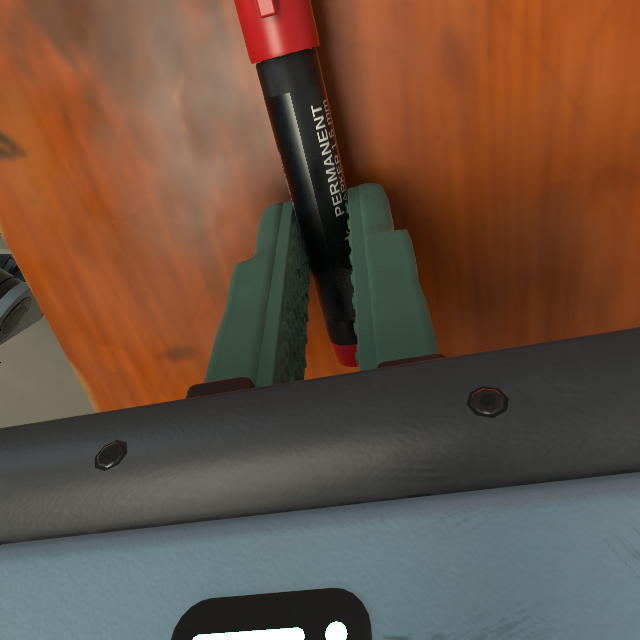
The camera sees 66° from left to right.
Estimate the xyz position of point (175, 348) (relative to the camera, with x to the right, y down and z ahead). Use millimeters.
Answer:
(-57, 11, 192)

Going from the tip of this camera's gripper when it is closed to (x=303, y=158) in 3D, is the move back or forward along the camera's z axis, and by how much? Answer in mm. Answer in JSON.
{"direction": "back", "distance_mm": 22}

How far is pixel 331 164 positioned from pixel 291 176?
1.1cm

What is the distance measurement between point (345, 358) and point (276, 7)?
0.098 meters

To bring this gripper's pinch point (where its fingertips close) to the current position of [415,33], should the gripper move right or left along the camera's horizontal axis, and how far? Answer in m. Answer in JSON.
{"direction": "right", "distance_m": 0.024}

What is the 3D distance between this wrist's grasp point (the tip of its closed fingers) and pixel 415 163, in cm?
3.4

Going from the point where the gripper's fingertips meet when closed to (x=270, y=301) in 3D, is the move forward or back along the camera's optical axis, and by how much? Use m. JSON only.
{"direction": "back", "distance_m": 0.041}

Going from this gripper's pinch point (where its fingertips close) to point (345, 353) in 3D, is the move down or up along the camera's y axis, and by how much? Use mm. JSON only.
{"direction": "down", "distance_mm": 41}

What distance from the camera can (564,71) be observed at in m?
0.139

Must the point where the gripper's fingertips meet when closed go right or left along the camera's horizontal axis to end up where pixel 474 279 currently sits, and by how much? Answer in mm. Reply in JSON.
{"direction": "right", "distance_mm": 51}

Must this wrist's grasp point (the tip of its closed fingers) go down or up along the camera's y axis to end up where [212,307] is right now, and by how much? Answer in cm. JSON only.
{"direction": "down", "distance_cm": 2.5}

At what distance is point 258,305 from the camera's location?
0.107 m

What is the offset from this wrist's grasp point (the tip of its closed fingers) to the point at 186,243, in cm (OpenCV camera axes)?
(-4.9, 0.3, 2.1)

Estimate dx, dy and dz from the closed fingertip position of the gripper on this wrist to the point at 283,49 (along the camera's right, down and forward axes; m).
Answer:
(-0.011, -0.034, -0.035)

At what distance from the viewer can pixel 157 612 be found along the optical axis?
4.9 cm

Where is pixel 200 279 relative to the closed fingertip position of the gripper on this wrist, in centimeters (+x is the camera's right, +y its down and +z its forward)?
(-4.6, 1.5, 2.7)

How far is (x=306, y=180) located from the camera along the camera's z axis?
0.428 ft

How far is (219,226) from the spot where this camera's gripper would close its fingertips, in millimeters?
41

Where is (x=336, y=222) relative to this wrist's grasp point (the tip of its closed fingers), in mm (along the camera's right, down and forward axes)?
(2, 3, -13)

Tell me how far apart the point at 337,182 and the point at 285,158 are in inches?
0.60
